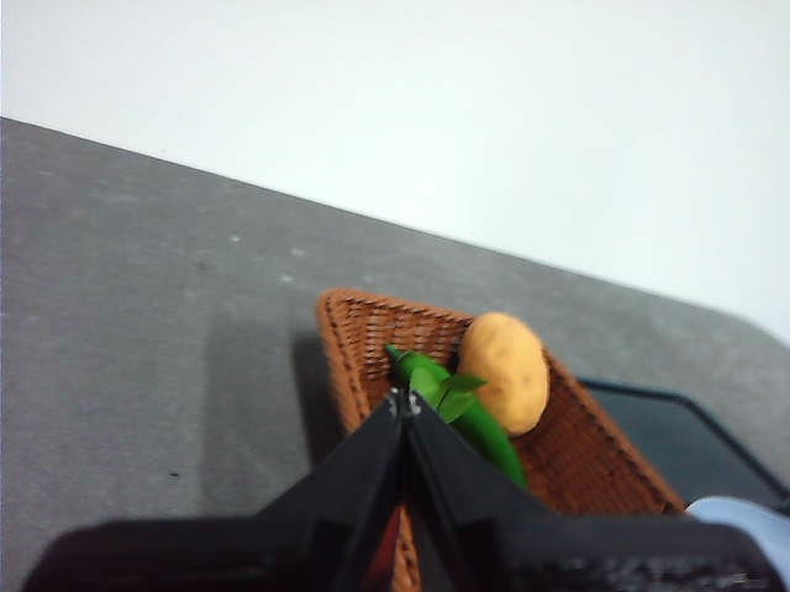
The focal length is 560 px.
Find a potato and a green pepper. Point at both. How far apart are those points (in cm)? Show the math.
Potato: pixel (500, 352), depth: about 38.7 cm
Green pepper: pixel (475, 424), depth: about 35.7 cm
Difference across the image: about 4.8 cm
Depth difference = 38.7 - 35.7 = 3.0 cm
Straight-line distance = sqrt(difference across the image^2 + depth difference^2) = sqrt(4.8^2 + 3.0^2) = 5.7 cm
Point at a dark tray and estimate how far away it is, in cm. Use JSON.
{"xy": [686, 444], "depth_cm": 53.0}
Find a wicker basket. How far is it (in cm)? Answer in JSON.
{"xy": [585, 469], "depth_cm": 36.5}
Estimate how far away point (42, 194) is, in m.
0.501
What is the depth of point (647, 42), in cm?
76.2
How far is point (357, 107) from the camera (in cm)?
71.1
